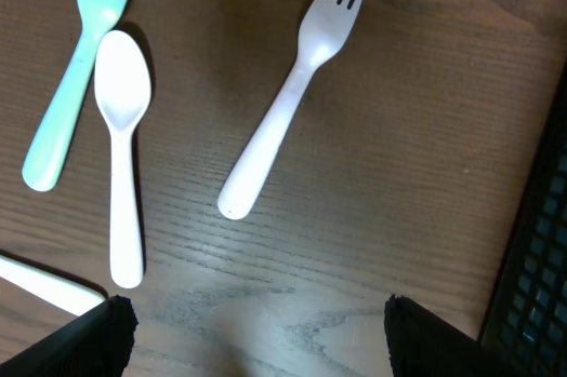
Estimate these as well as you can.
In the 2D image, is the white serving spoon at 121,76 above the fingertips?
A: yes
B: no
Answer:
A
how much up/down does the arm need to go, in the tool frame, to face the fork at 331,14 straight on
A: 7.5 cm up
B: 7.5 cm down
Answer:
A
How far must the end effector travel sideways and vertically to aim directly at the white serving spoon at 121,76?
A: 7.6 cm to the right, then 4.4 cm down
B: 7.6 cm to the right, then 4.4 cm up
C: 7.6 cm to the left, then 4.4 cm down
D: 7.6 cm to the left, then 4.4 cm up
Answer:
D
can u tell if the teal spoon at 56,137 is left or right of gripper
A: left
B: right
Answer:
A
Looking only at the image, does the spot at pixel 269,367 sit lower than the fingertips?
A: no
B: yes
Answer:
B
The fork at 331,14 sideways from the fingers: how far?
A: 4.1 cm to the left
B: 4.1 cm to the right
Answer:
B
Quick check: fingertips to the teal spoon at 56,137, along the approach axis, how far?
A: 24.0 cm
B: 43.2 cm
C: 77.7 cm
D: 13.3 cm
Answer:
D
